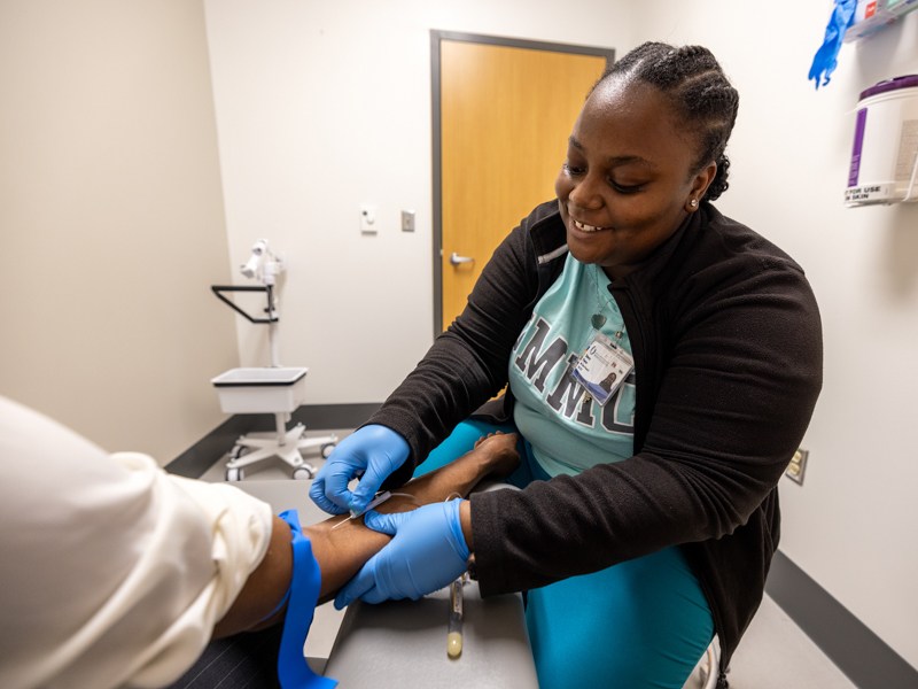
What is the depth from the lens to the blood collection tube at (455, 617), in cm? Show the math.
Opposite edges: (456, 579), (454, 658)
Actual span across the view ≈ 10.1 cm
Span in pixels = √((456 − 454)² + (658 − 579)²) = 79 px
Focal length ≈ 430 px
Depth = focal length × actual span / span in pixels = 430 × 10.1 / 79 = 55.0 cm
